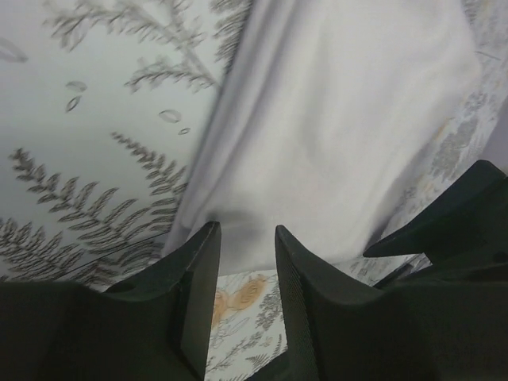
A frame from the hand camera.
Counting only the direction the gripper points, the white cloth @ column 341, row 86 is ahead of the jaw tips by 6.5 cm.
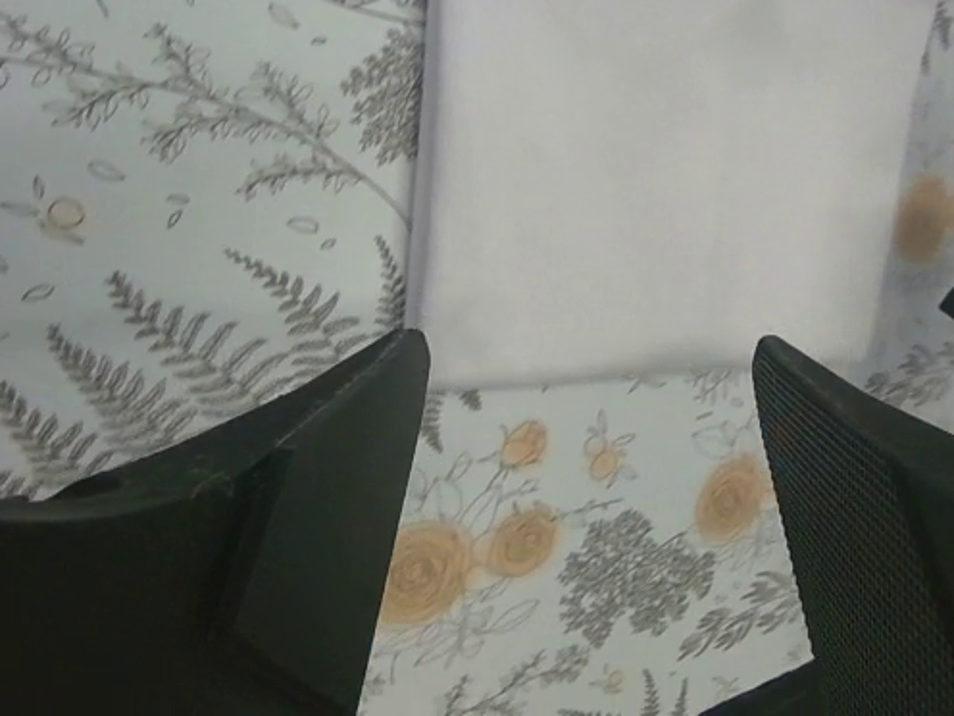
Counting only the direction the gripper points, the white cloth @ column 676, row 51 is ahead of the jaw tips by 16.0 cm.
